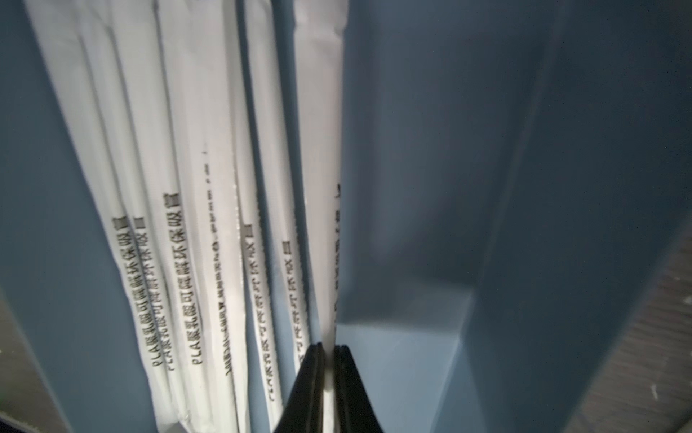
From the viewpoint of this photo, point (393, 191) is 3.4 in away.
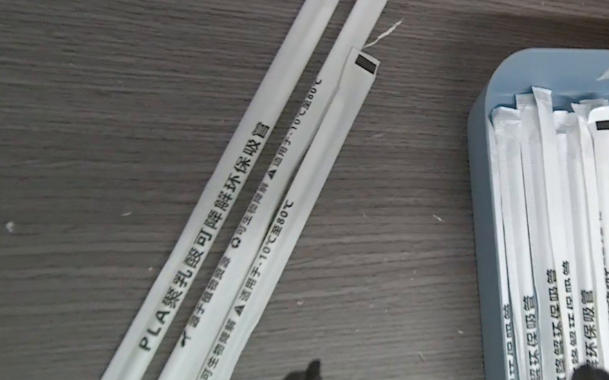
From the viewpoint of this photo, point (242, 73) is 8.5 in away.
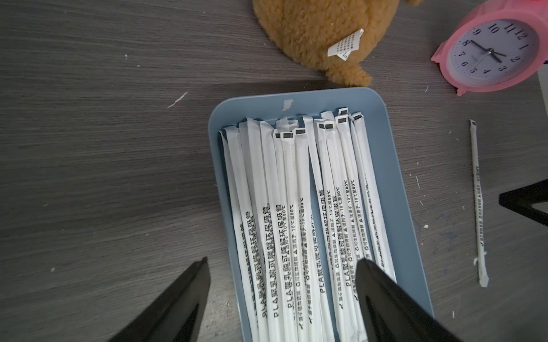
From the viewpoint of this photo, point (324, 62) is 7.6 in away.
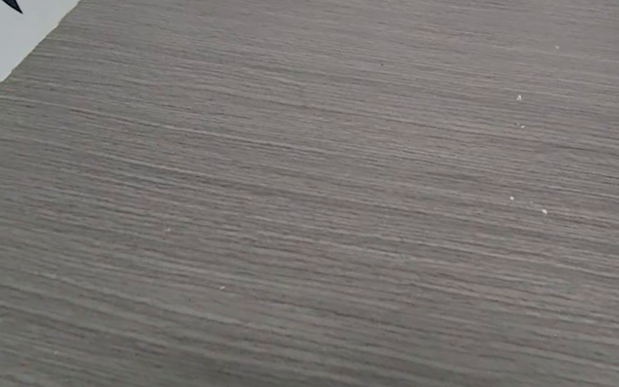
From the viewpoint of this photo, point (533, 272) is 7.8 in away.
